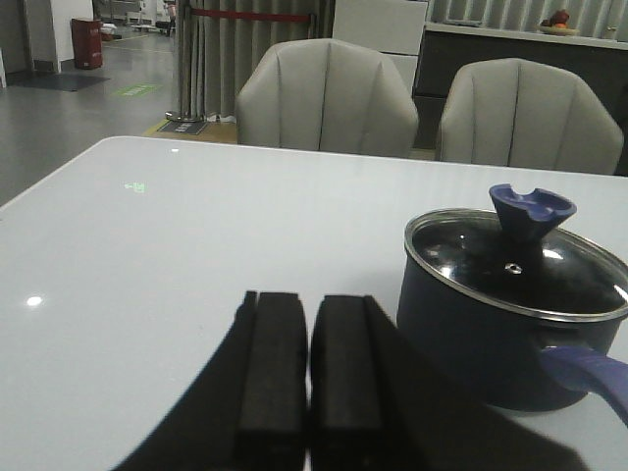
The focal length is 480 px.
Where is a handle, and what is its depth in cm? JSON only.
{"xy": [579, 368], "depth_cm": 26.3}
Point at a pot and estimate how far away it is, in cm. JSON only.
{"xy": [513, 303], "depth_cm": 31.1}
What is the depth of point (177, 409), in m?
0.07
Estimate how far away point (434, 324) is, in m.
0.35
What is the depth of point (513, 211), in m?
0.35
